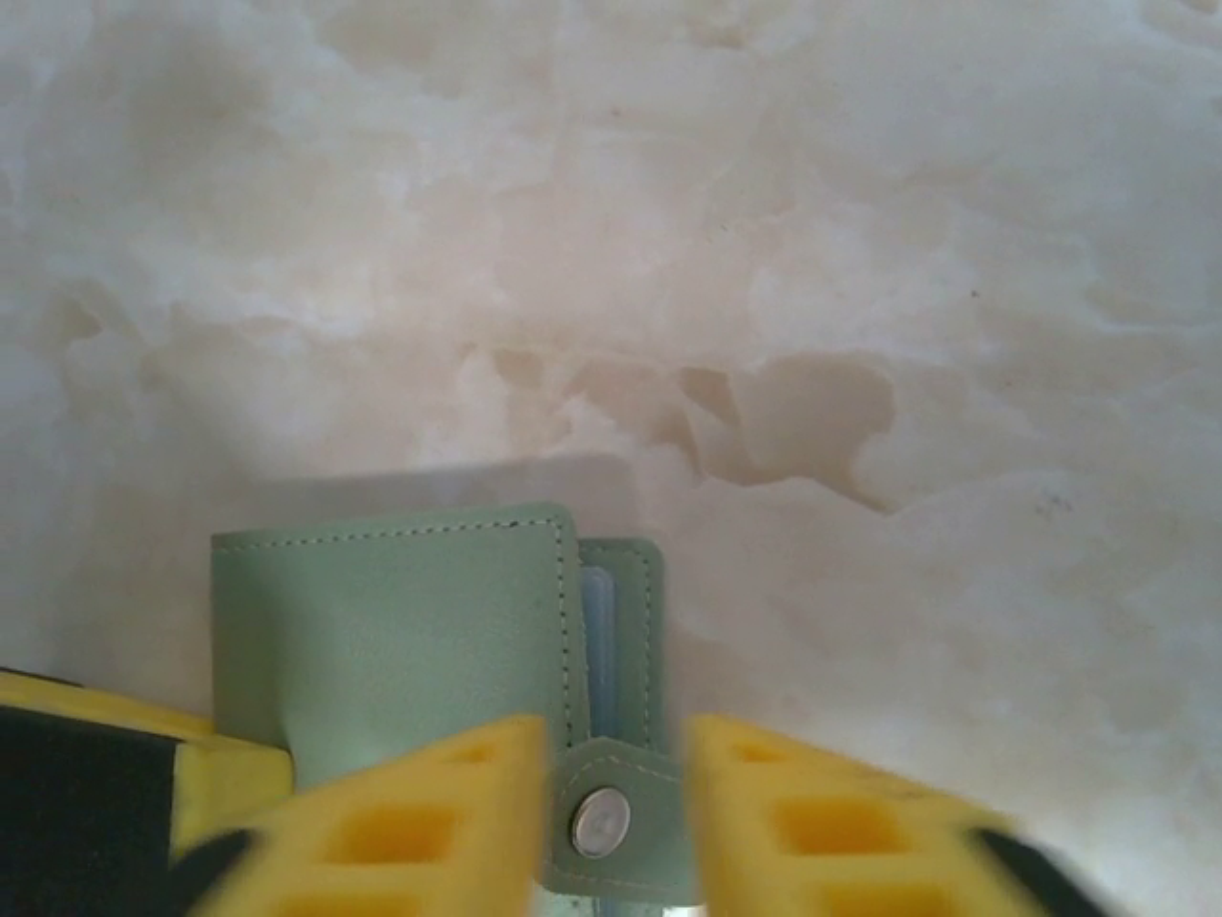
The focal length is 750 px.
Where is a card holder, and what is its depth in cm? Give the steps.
Pixel: (371, 639)
Edge pixels: (219, 729), (661, 700)
Size in the image = sqrt((661 - 219)**2 + (729 - 700)**2) = 443 px
Actual size ~ 8.3 cm
Depth = focal length * actual size / size in the image = 750 * 8.3 / 443 = 14.1 cm
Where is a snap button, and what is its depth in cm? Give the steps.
Pixel: (604, 812)
Edge pixels: (584, 856), (617, 789)
Size in the image = sqrt((617 - 584)**2 + (856 - 789)**2) = 75 px
Actual size ~ 1.0 cm
Depth = focal length * actual size / size in the image = 750 * 1.0 / 75 = 10.0 cm
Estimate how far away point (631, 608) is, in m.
0.136
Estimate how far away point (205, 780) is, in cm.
10.5
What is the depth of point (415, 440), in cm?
14.8
